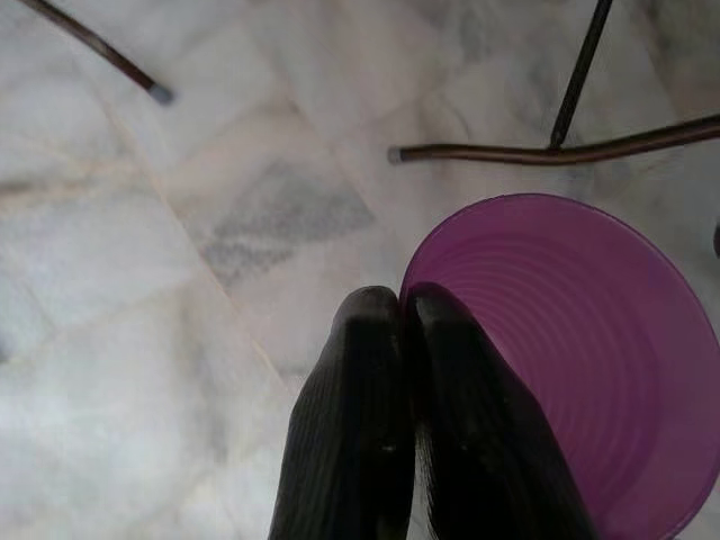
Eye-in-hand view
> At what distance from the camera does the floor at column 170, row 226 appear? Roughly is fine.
approx. 70 cm
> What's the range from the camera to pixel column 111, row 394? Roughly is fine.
approx. 65 cm
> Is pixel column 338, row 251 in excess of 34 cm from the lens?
yes
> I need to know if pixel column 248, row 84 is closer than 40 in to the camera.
yes
